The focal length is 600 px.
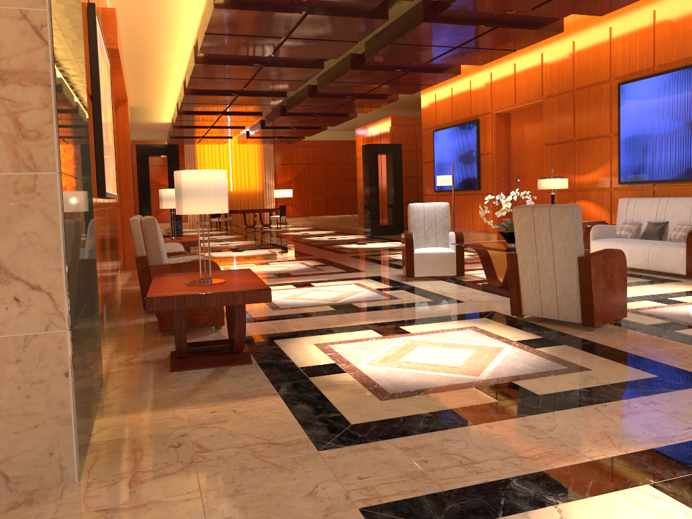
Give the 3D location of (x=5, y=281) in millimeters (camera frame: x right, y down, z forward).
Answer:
(-1255, 169, 2205)

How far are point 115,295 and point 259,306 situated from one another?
2.11 meters

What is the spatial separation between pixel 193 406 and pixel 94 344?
62cm

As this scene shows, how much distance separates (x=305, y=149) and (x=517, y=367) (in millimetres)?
24423

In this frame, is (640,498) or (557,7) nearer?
(640,498)

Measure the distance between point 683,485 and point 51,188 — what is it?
100 inches

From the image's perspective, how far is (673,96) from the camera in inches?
304

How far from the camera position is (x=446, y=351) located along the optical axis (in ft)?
13.4

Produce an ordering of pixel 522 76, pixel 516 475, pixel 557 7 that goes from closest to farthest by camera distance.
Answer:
1. pixel 516 475
2. pixel 557 7
3. pixel 522 76

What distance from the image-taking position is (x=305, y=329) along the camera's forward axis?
4.91 m

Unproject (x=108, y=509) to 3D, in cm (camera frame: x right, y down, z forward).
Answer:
(-83, 96, 210)

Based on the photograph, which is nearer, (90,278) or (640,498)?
(640,498)

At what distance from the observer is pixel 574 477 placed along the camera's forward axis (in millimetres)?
2230

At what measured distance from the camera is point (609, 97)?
29.0 feet

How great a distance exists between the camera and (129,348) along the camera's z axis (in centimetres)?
445

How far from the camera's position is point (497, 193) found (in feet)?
39.1

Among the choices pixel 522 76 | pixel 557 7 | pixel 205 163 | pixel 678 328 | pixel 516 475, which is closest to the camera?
pixel 516 475

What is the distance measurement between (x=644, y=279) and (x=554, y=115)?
3.93 meters

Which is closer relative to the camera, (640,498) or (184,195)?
(640,498)

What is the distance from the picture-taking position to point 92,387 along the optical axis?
2.96 meters

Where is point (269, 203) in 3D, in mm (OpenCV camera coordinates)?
(-3412, -1427, 26872)

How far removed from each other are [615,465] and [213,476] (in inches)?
61.3

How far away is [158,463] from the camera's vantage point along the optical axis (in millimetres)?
2459
